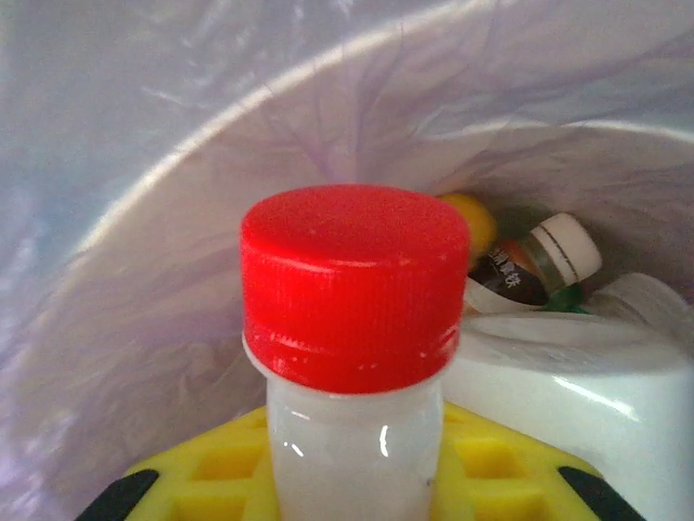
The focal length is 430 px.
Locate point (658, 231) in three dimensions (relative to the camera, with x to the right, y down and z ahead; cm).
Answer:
(12.8, -1.4, 17.3)

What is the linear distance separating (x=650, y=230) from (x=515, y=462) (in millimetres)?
157

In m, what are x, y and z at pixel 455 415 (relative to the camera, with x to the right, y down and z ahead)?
(0.020, 0.028, 0.080)

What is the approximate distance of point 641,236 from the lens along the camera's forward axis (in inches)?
7.20

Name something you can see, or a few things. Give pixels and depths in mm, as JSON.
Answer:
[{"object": "red cap", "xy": [349, 284], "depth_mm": 45}, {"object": "white plastic bottle", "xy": [352, 445], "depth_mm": 51}]

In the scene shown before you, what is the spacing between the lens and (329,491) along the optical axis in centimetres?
5.3

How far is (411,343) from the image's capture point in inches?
1.91

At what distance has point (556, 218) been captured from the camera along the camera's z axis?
196 mm

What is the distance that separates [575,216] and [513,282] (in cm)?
4.4

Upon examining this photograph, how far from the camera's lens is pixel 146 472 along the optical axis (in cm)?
6.2

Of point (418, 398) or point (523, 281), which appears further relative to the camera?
point (523, 281)

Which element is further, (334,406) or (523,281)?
(523,281)

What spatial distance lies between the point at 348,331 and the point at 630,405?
0.060 meters

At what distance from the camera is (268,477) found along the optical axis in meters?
0.061

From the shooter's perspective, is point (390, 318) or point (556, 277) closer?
point (390, 318)

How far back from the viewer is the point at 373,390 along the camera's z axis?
0.049 m

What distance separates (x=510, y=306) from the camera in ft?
0.630

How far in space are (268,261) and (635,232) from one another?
19.2 centimetres
